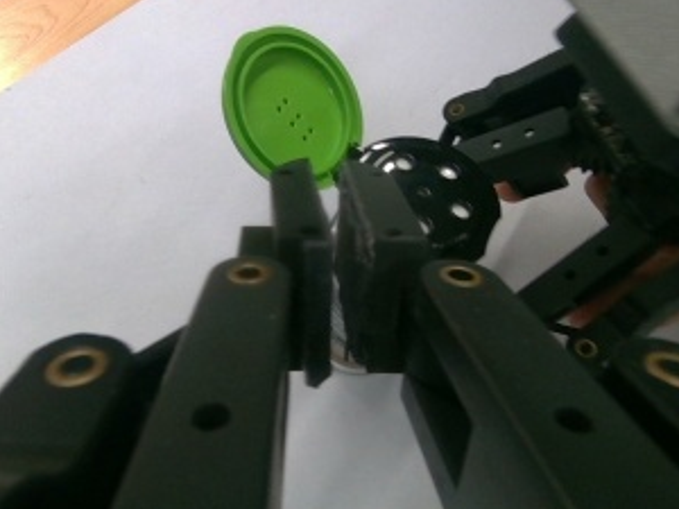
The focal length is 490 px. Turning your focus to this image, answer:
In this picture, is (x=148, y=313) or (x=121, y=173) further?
(x=121, y=173)

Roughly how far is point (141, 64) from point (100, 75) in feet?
0.078

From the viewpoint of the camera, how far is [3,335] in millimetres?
193

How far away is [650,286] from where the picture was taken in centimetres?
13.1

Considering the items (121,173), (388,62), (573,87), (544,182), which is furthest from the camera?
(388,62)

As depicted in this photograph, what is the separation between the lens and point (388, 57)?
0.298 m

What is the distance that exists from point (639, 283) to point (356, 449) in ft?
0.374

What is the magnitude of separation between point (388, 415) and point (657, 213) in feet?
0.392

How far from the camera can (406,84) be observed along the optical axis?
289 millimetres

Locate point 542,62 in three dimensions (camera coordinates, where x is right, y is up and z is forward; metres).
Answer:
(0.062, 0.059, 0.156)

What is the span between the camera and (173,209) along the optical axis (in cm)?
23.2

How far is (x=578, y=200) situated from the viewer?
10.44 inches

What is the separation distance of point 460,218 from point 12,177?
0.719 ft

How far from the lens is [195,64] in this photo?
0.910 ft

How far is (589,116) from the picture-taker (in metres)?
0.144

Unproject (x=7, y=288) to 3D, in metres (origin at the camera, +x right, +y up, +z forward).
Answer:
(-0.146, -0.015, 0.203)

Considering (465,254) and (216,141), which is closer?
(465,254)
